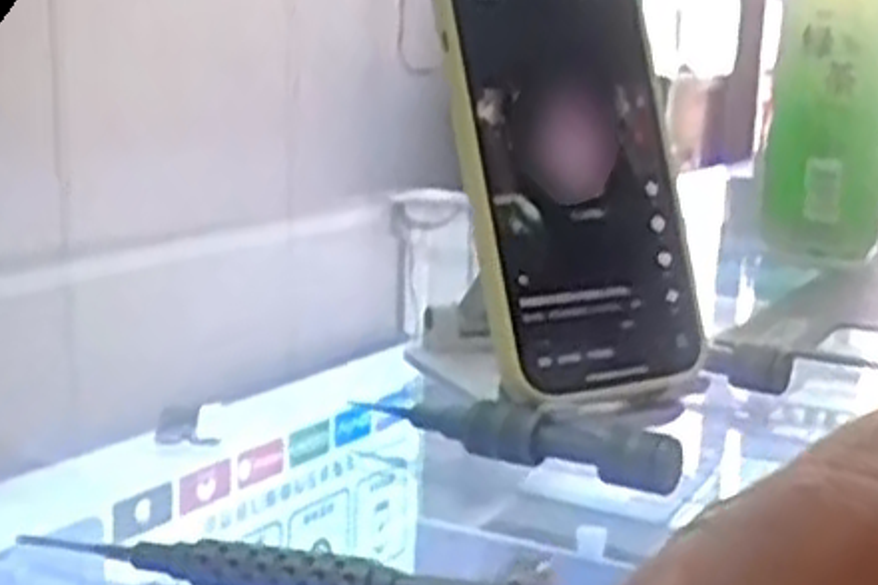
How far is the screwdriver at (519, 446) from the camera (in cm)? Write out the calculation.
Opposite edges: (355, 403), (681, 472)
Physical span across the line of sight ≈ 10.1 cm
Apparent span = sqrt((681 - 355)^2 + (472 - 403)^2) = 333 px
Focal length ≈ 1300 px
Distance from the camera = focal length * physical span / apparent span = 1300 * 10.1 / 333 = 39.4 cm
